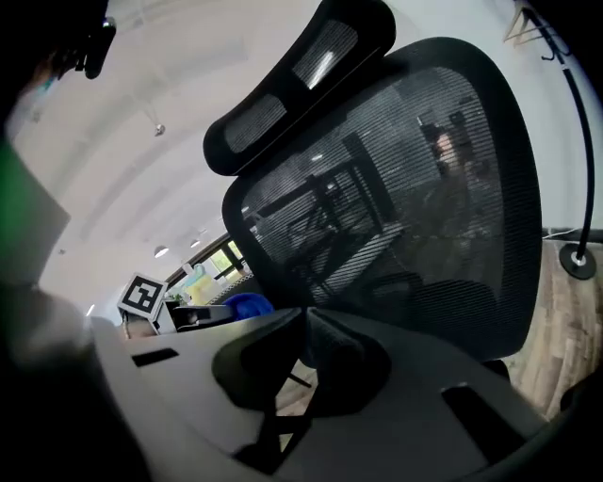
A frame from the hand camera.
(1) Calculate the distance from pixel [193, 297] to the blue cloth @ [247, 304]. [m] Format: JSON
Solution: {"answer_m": 0.328}
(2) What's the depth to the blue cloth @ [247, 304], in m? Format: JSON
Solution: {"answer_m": 0.259}
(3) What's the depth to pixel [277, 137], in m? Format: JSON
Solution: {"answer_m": 0.189}
